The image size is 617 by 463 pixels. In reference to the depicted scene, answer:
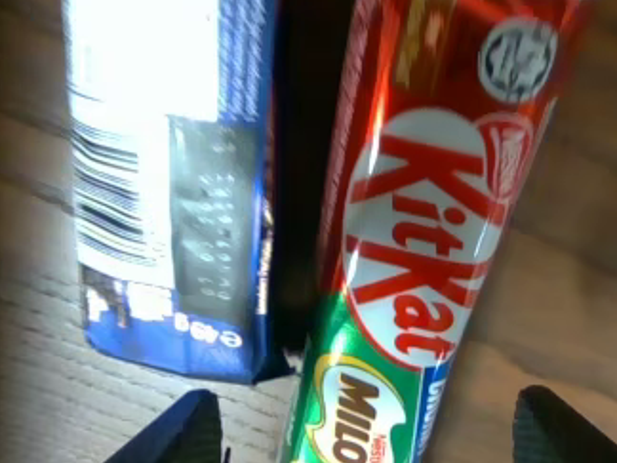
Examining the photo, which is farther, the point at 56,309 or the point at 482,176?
the point at 56,309

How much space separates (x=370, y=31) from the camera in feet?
0.244

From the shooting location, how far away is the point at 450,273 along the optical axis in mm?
85

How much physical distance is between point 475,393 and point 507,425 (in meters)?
0.011

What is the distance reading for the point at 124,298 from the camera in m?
0.101

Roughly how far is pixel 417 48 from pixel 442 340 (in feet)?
0.141

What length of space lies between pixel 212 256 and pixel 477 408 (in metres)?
0.066

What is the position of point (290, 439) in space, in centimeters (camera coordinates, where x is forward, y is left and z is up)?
(11.1, 0.3, -3.7)

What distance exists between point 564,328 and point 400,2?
0.228 feet

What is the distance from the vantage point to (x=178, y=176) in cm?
8.6

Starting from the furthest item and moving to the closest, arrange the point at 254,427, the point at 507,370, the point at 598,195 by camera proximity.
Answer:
the point at 254,427 → the point at 507,370 → the point at 598,195

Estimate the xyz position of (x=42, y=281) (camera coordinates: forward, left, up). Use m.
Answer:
(0.130, 0.053, -0.010)

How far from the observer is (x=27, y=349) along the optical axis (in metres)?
0.141

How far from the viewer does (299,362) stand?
0.111m

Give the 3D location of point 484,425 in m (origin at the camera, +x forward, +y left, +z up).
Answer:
(0.125, -0.036, -0.040)

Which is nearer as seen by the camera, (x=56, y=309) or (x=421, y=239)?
(x=421, y=239)

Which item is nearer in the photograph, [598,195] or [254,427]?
[598,195]

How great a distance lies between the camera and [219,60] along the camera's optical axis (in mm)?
77

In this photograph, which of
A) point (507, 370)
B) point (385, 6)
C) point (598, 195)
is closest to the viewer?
point (385, 6)

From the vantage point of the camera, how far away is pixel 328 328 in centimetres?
9.5

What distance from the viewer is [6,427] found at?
15.5 cm

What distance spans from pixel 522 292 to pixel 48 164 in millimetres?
89

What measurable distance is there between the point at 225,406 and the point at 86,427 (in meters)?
0.037
